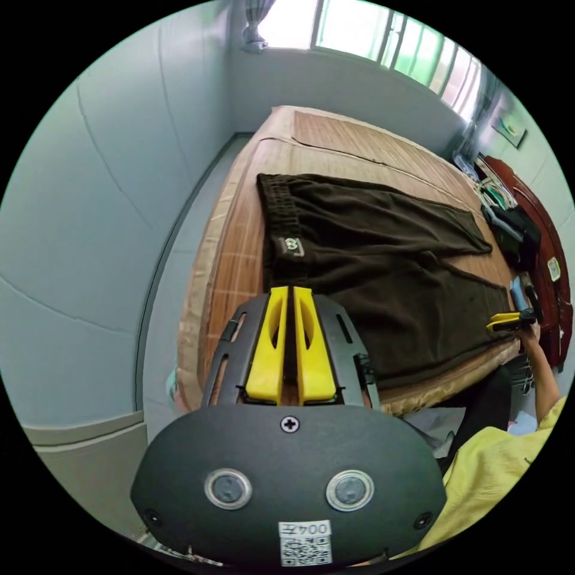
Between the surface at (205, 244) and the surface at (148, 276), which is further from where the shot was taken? The surface at (148, 276).
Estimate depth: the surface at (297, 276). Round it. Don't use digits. Twenty-five centimetres.
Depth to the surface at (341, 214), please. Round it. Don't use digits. Thirty-four centimetres.
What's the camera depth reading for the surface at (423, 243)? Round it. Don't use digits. Thirty-two centimetres.
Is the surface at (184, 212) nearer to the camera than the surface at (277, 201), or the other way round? The surface at (277, 201).
